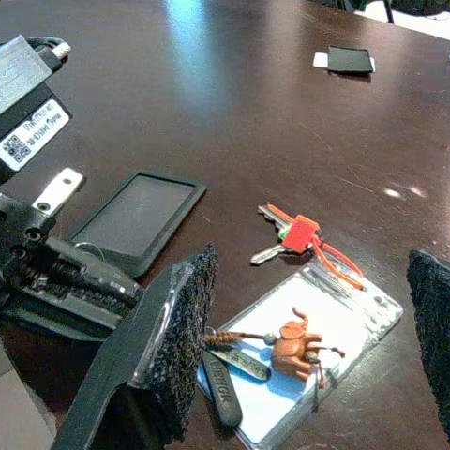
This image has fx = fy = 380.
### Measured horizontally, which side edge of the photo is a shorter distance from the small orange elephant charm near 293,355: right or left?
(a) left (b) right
b

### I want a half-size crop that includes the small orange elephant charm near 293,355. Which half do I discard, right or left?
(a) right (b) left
b

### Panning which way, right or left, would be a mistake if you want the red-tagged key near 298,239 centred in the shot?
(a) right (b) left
b

